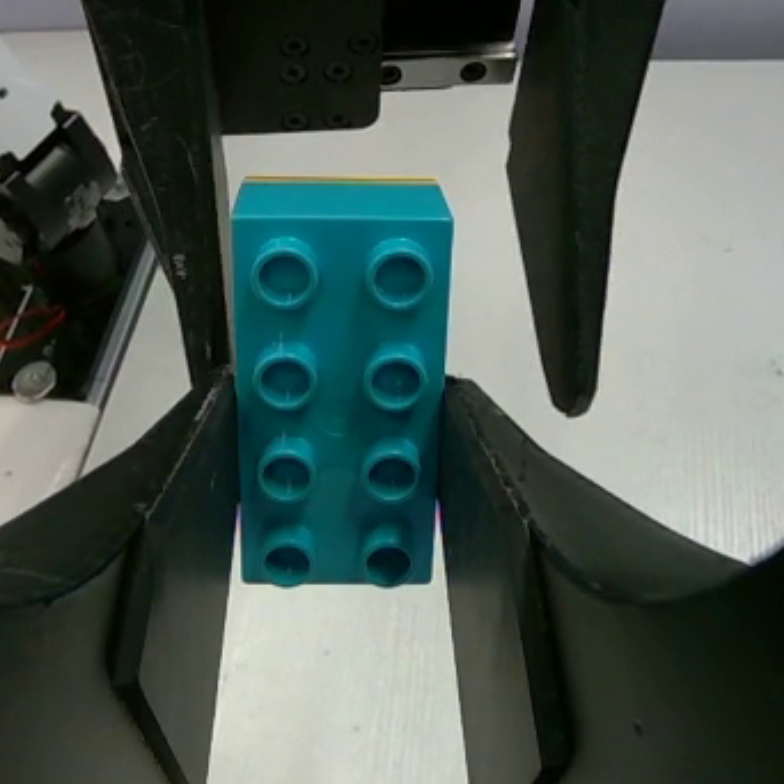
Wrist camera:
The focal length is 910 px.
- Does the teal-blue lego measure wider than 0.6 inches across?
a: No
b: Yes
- b: Yes
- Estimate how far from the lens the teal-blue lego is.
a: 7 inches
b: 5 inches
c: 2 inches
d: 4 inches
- b: 5 inches
